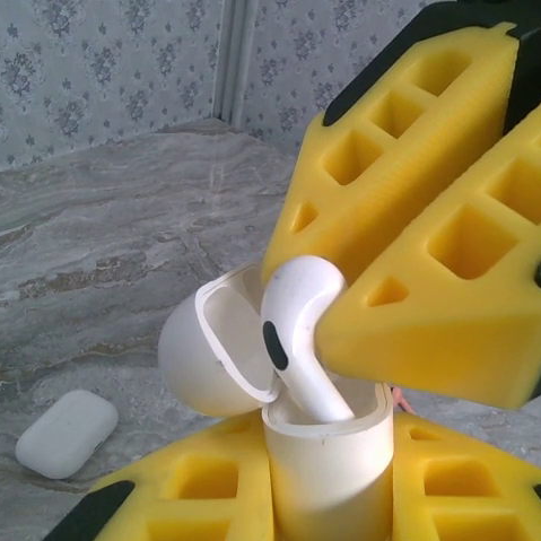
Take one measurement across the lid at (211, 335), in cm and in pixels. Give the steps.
Physical size: about 2.1 cm
Edges: (204, 285), (224, 417)
Apparent size = sqrt((224 - 204)^2 + (417 - 285)^2) = 134 px
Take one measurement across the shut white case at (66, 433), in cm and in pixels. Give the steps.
Physical size: about 4.4 cm
Edges: (45, 412), (89, 457)
Apparent size = sqrt((89 - 45)^2 + (457 - 412)^2) = 63 px
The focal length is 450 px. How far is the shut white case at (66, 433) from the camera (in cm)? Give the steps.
Depth = focal length * physical size / apparent size = 450 * 4.4 / 63 = 31.4 cm
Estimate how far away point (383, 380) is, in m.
0.075
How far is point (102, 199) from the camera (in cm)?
53.6
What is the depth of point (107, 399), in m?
0.341
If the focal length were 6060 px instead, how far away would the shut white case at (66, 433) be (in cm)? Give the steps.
Depth = focal length * physical size / apparent size = 6060 * 4.4 / 63 = 423.2 cm
